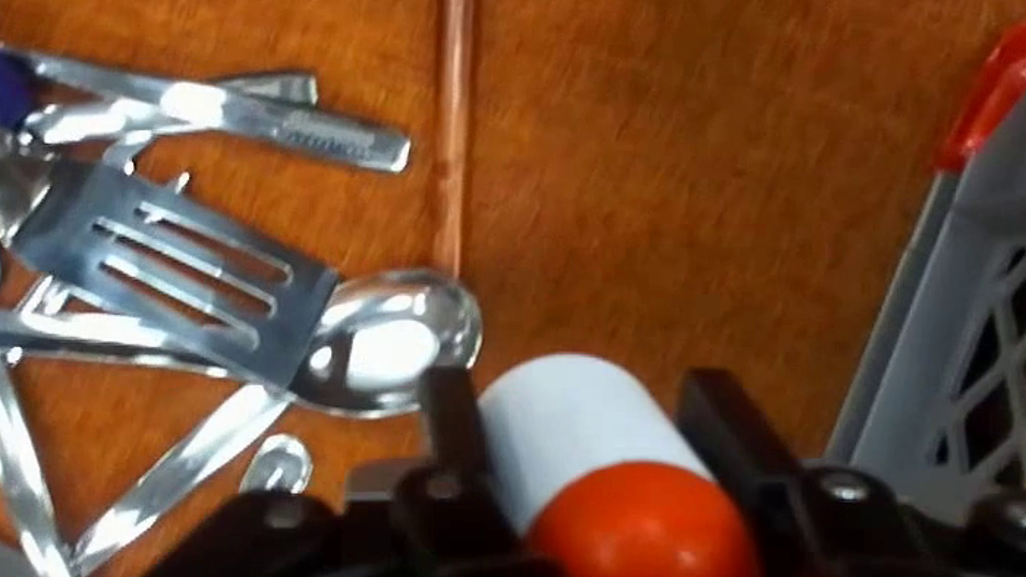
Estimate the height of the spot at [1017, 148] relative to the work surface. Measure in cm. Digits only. 3.6
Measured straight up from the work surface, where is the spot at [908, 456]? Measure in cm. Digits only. 4.2
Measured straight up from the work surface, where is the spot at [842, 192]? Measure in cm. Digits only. 0.0
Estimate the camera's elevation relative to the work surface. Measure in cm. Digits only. 33.1
